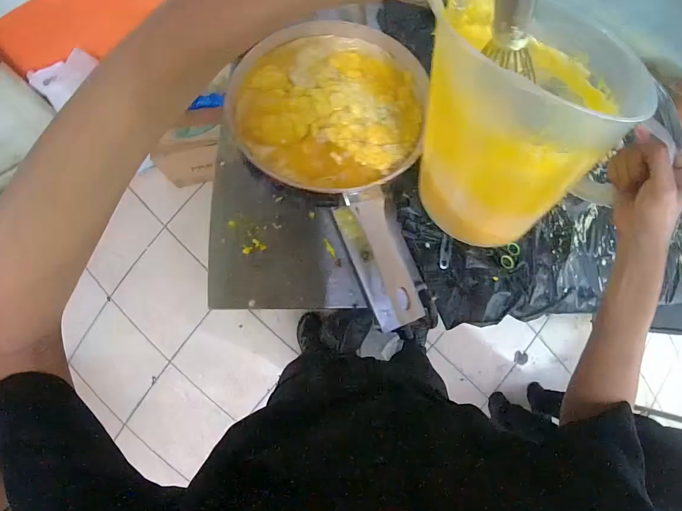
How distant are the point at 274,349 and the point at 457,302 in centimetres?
91.8

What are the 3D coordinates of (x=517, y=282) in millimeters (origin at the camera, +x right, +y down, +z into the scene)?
(373, 51, 718)

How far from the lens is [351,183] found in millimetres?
515

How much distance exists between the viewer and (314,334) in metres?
1.354

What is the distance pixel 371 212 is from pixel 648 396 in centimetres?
212.9

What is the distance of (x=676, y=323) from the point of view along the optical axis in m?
0.874

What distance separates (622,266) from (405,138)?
1.136ft

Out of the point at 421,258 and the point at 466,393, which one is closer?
the point at 421,258

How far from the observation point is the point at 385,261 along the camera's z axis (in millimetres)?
492

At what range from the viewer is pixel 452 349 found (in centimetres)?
153.8

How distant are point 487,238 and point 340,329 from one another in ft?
2.943

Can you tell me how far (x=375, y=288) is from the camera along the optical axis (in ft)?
2.079

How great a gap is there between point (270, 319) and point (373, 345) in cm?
46.9

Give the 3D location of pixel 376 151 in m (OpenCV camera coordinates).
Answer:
(0.049, -0.152, 0.519)

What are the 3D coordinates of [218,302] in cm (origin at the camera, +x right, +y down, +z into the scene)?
(-23.2, 8.4, 66.3)

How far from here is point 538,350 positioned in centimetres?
149.9

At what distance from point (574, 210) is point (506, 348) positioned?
0.959m

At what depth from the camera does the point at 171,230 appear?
142.3cm

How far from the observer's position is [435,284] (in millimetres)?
688
